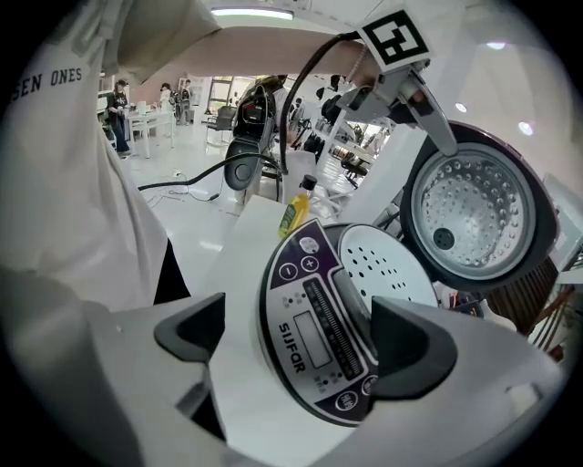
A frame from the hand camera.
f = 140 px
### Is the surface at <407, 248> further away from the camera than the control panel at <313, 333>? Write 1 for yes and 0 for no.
1

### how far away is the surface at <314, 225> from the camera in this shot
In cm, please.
15.8

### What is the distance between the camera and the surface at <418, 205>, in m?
0.244

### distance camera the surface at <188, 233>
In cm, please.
108.2

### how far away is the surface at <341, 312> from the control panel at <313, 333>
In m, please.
0.025

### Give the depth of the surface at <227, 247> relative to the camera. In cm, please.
34.2

